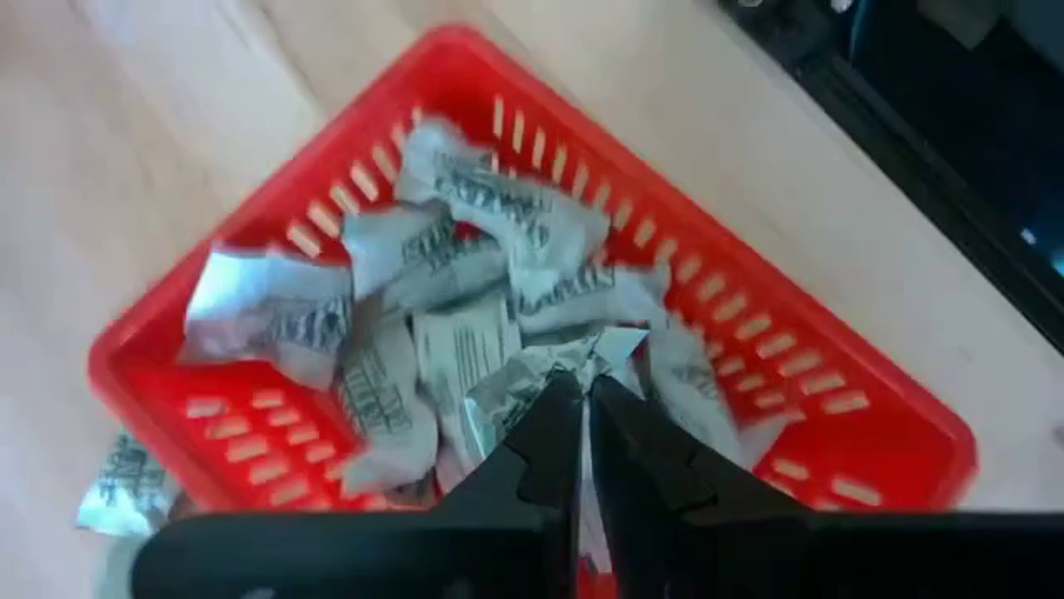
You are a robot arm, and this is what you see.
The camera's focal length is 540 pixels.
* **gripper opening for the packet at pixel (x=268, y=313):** 3.7 centimeters.
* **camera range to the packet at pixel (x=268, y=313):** 12.5 centimeters.
